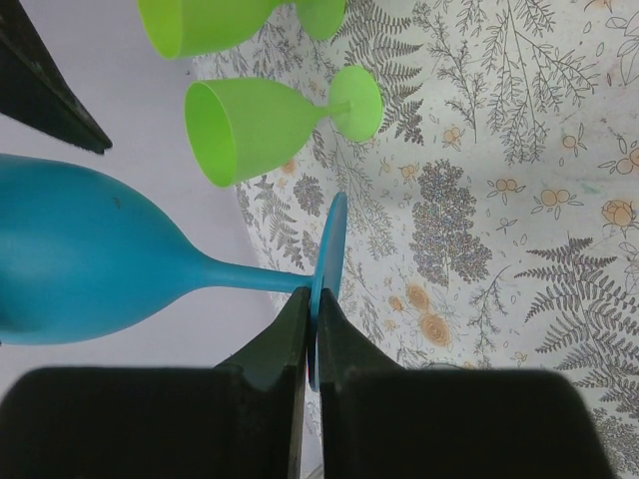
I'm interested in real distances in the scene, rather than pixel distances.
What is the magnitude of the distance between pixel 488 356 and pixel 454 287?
3.05 inches

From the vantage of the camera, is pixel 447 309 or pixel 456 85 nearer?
pixel 456 85

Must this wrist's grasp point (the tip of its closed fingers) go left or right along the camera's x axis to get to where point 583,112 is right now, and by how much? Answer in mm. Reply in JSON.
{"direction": "right", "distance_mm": 177}

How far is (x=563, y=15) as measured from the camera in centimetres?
24.3

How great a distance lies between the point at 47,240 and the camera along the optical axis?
0.437 feet

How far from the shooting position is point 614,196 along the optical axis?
258 mm

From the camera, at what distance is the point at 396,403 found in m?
0.03

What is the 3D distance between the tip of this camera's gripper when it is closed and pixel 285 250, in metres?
0.48

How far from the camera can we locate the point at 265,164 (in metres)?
0.31

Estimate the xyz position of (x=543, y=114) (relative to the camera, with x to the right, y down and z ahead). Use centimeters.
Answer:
(15.7, -9.2, 27.2)

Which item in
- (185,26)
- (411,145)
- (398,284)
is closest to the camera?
(185,26)

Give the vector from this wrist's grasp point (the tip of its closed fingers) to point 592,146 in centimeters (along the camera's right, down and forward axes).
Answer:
(18.5, -8.5, 10.8)

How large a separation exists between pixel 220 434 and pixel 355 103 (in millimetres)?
400

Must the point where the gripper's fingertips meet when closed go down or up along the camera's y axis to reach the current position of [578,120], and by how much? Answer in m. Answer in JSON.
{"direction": "up", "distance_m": 0.102}

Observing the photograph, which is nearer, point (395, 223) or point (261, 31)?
point (395, 223)

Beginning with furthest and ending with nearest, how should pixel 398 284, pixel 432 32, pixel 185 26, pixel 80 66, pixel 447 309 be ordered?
pixel 80 66 → pixel 398 284 → pixel 447 309 → pixel 432 32 → pixel 185 26

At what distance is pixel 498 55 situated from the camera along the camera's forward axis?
28.0cm

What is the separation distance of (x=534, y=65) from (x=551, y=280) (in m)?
0.17

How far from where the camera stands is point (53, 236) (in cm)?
13.4

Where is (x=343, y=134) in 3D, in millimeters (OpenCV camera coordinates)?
(24, -122, 427)

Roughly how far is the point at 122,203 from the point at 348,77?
1.001 ft

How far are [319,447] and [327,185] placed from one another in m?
0.62

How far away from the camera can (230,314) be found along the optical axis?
700 mm

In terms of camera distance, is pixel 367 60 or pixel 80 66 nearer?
pixel 367 60

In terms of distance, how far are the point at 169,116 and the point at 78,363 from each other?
1.321 feet

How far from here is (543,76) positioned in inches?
10.39

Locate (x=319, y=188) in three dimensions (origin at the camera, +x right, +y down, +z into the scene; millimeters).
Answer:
(-4, -72, 497)
